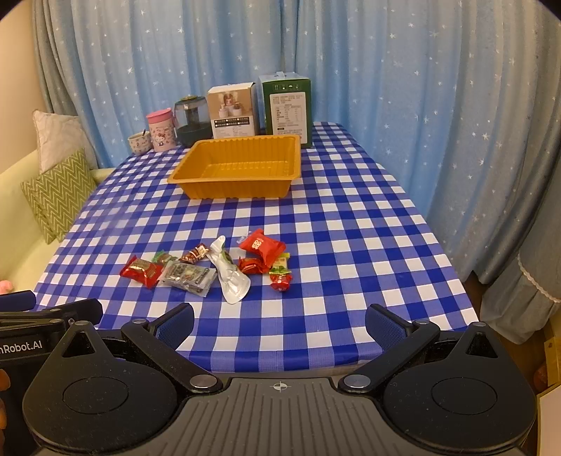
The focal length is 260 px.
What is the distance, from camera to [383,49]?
69.7cm

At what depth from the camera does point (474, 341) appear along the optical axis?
0.224 feet

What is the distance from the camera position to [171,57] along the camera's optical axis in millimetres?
838

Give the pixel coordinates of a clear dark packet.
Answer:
(188, 276)

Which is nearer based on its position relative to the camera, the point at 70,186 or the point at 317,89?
the point at 317,89

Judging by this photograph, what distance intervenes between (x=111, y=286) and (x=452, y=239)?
1353 millimetres

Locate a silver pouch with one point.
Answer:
(230, 275)

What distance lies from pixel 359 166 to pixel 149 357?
0.640m

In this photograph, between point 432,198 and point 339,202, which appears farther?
point 432,198

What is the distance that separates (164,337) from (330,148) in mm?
718

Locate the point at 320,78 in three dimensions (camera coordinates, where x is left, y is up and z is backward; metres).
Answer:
(-0.144, 0.589, -0.802)

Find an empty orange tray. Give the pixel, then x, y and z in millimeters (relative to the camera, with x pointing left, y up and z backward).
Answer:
(238,188), at (83, 109, -515)

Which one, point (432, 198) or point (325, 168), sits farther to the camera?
point (432, 198)

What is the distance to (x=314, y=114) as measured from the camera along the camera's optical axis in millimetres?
917

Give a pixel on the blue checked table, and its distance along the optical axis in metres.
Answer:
[351, 218], 0.472 metres

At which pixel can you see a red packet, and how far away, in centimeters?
[141,271], 36.7 centimeters

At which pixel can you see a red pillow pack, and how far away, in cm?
(262,246), 38.6 cm

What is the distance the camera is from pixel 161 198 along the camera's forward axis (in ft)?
1.878

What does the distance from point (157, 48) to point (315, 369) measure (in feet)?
4.140

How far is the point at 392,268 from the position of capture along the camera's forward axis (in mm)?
374

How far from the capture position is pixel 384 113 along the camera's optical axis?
87.0 cm

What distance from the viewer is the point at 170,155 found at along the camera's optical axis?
2.538 ft

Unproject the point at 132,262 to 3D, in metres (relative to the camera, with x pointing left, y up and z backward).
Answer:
(0.243, -0.032, -0.382)
